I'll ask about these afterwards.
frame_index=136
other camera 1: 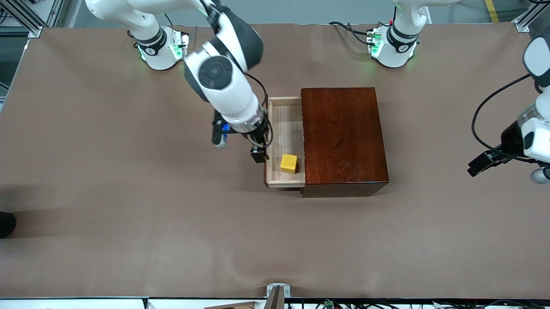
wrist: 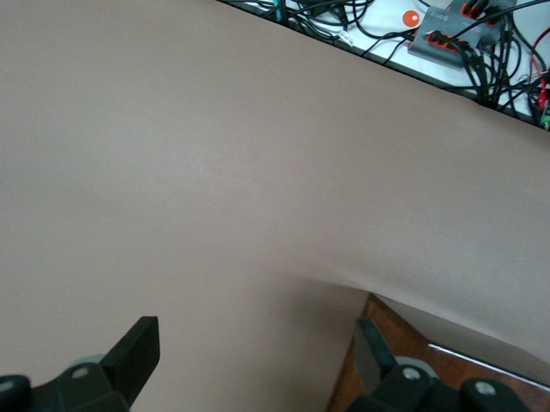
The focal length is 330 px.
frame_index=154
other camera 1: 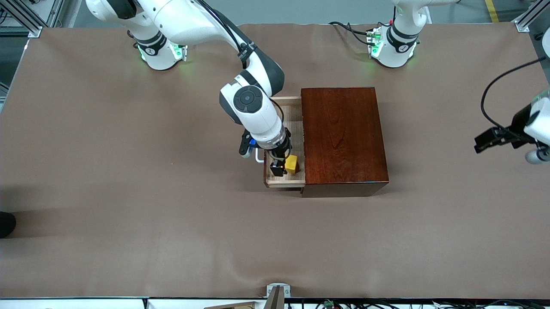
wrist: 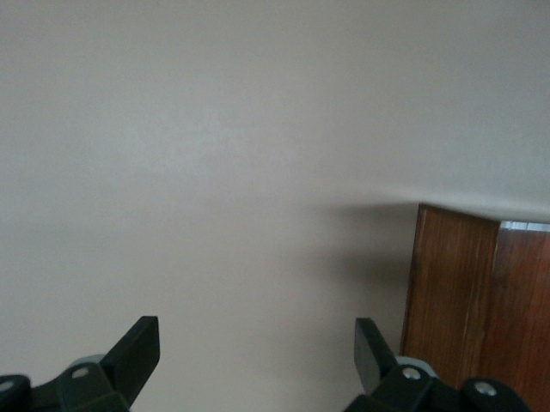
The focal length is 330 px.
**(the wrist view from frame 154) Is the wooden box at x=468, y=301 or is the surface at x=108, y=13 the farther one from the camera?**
The surface at x=108, y=13.

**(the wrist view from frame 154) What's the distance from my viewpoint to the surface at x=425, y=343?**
45.3 cm.

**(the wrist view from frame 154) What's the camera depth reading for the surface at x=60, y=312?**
57.6 cm.

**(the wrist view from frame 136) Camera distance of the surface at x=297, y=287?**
53.7 cm.

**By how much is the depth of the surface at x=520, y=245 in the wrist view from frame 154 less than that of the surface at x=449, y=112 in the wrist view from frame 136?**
22.8 cm.

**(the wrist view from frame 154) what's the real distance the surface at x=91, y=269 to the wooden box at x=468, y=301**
56.5 cm.

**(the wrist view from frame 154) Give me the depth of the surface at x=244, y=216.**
54.1 cm.

